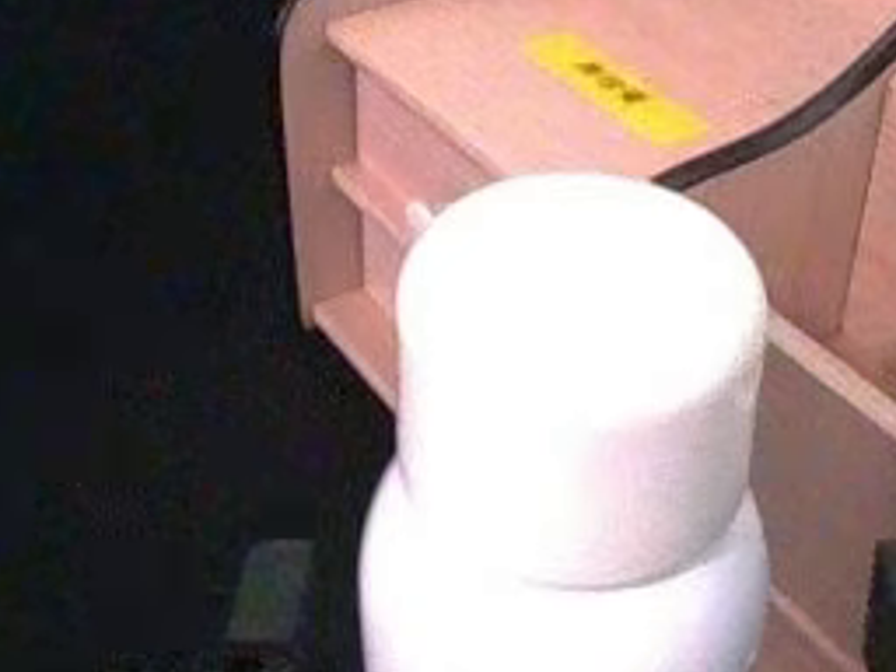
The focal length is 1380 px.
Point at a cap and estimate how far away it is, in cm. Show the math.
Location: (582, 313)
Edges: (581, 176), (581, 586)
Span in pixels = 586 - 176 = 410 px
Real span ≈ 4.0 cm
Depth = focal length · real span / span in pixels = 1380 · 4.0 / 410 = 13.5 cm
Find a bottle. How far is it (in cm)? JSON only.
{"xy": [565, 582], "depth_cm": 12.8}
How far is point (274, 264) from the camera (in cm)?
37.3
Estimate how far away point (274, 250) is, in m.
0.377
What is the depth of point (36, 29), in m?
0.484
